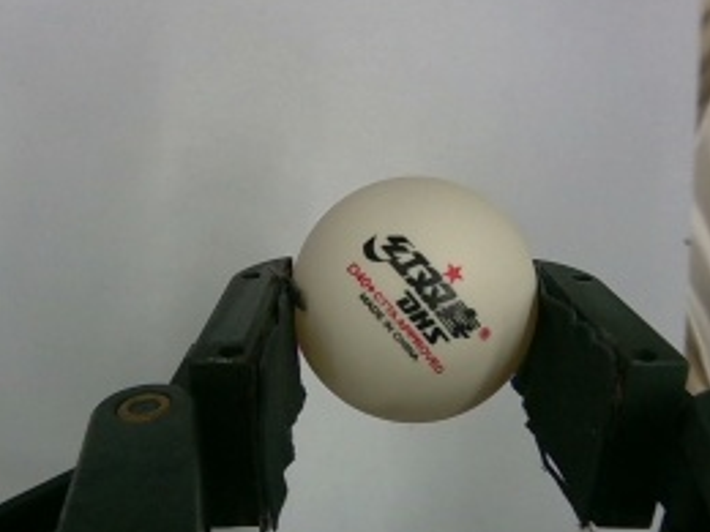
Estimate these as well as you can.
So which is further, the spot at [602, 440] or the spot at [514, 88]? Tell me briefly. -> It would be the spot at [514, 88].
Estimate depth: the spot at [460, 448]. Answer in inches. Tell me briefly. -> It's 8.6 inches away.
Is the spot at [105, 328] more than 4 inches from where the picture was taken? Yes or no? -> yes
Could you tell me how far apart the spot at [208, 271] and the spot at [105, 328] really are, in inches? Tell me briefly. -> Approximately 1.6 inches.
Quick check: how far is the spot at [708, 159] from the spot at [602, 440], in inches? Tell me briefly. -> Close to 10.4 inches.
